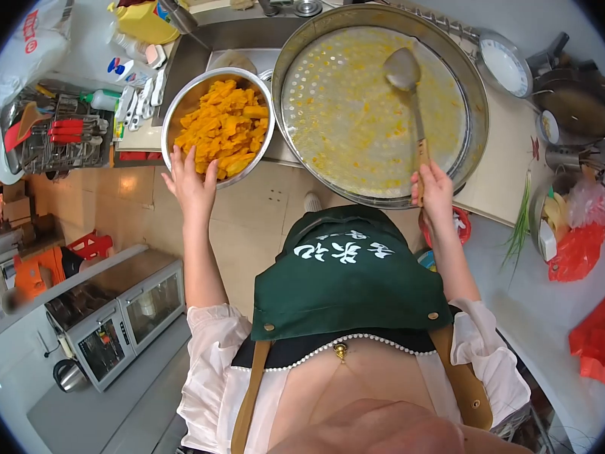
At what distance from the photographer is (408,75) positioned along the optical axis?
0.384 m

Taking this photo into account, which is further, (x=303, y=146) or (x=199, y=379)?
(x=303, y=146)

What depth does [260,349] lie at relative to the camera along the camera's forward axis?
0.726 ft

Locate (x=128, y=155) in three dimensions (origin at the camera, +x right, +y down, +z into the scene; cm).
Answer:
(-115.0, -48.6, 116.3)

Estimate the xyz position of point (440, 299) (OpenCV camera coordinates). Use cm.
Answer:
(15.7, 8.2, 22.2)

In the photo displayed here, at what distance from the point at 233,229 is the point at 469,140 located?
136.0 centimetres

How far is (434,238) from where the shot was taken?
34.8 centimetres

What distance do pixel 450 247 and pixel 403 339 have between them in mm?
206

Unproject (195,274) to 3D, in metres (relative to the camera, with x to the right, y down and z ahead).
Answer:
(-0.190, 0.082, 0.376)

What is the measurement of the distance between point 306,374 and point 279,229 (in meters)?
1.252

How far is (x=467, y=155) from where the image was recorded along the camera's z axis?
1.523ft

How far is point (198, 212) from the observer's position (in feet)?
1.201

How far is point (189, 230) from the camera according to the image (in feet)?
1.218

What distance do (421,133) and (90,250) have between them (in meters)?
2.730

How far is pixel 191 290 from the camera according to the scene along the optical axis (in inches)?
14.86

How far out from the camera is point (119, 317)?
0.909 metres

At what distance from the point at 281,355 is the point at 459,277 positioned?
1.007 feet

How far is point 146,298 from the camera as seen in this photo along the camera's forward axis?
1271 millimetres

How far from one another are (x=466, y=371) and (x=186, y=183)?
0.466 m
